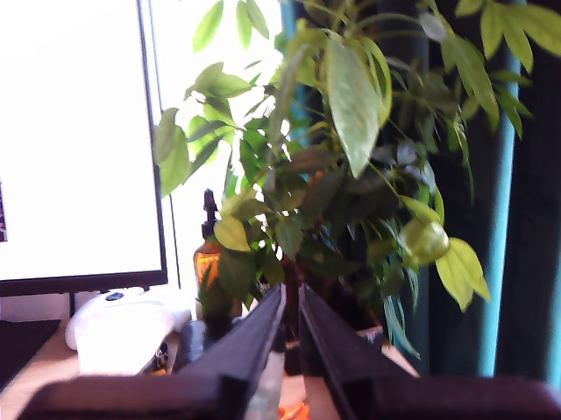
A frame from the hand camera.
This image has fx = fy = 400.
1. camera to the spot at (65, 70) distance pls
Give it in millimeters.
397 mm
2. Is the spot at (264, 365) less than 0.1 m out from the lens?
Yes
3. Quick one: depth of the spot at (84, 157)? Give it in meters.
0.409 m
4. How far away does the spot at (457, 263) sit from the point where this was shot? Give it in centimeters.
37.4 cm
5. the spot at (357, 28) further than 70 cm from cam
No
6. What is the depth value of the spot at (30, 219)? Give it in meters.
0.412 m
